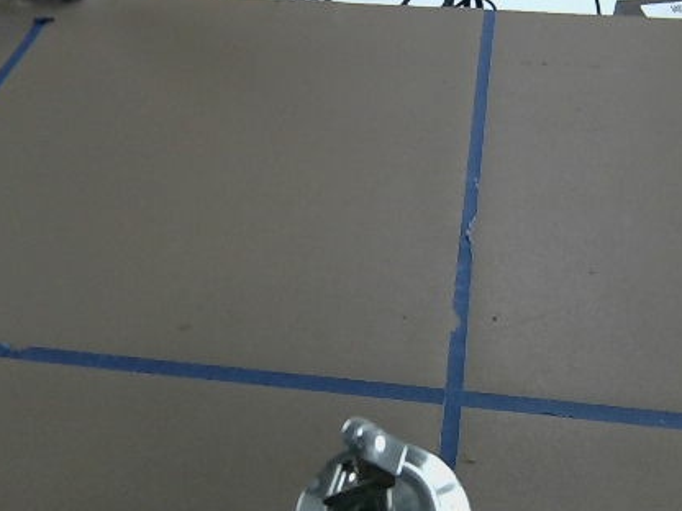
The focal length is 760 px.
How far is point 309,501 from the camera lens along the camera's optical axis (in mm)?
219

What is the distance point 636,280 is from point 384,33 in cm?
32.2

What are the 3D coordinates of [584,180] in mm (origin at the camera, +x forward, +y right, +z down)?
(530, 173, -53)

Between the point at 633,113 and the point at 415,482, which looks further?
the point at 633,113

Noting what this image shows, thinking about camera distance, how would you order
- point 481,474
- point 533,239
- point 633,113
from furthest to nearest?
point 633,113
point 533,239
point 481,474

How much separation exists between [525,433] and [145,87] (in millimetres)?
415

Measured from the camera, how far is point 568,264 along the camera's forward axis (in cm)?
48.2

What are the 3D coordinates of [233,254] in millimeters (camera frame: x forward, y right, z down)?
(505, -71, -1)

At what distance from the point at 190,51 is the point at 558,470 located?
462mm

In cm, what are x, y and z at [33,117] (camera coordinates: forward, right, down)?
(61.2, -24.2, -10.9)

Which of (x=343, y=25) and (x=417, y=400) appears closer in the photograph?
(x=417, y=400)

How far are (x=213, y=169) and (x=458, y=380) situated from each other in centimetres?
24.6

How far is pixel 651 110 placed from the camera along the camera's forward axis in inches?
22.66

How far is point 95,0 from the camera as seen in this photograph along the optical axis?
2.345 ft

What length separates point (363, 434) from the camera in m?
0.184

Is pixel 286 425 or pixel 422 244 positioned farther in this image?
pixel 422 244

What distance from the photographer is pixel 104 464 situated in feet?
1.352

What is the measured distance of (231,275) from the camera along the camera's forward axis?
493mm

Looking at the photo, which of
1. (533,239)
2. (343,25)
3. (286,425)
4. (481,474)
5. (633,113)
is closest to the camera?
(481,474)

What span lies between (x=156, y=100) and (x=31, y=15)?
0.185 metres

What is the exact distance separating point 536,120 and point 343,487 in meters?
0.433

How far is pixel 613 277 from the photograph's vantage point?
472 mm

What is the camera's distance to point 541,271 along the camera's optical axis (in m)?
0.479
